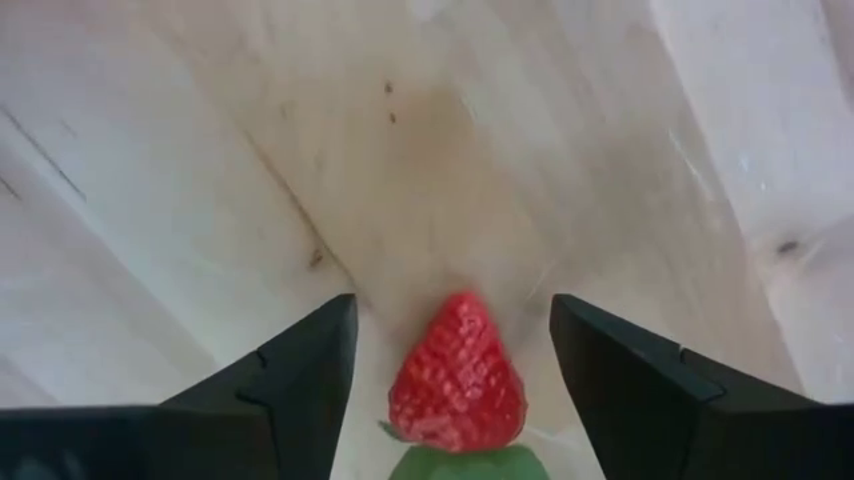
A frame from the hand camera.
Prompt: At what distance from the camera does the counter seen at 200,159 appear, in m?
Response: Roughly 0.10 metres.

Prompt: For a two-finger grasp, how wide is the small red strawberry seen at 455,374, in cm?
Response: Maybe 3 centimetres.

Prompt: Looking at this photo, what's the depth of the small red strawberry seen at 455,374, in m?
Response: It's 0.10 metres away.

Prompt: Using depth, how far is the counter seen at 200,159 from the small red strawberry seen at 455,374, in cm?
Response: Roughly 8 centimetres.

